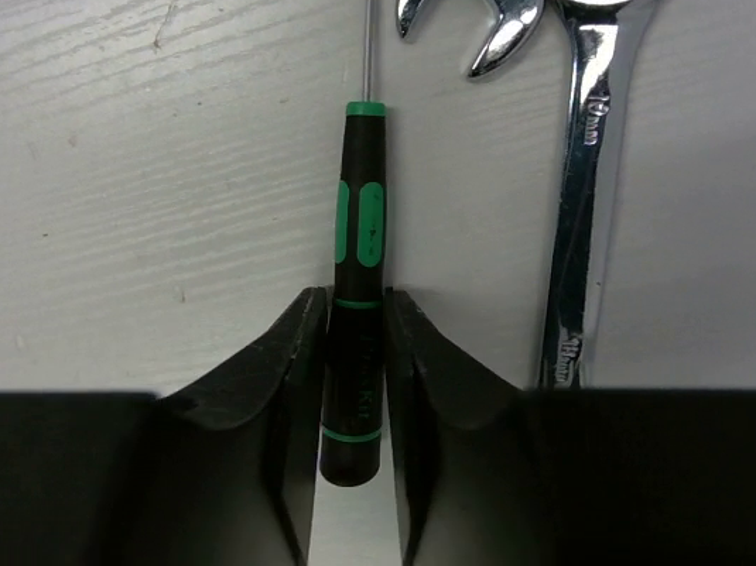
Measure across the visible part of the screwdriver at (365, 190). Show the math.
Physical size ≈ 1.1 cm
Edges: (338, 189), (385, 191)
Size in pixels = √((385 − 338)² + (191 − 189)²) = 47 px
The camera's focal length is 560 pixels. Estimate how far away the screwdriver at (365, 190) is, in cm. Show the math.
Distance = focal length × physical size ÷ size in pixels = 560 × 1.1 ÷ 47 = 13.1 cm
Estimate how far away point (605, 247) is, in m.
0.138
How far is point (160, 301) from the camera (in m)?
0.154
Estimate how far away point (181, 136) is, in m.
0.145
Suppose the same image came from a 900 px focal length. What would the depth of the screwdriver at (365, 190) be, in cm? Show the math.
Distance = focal length × physical size ÷ size in pixels = 900 × 1.1 ÷ 47 = 21.1 cm
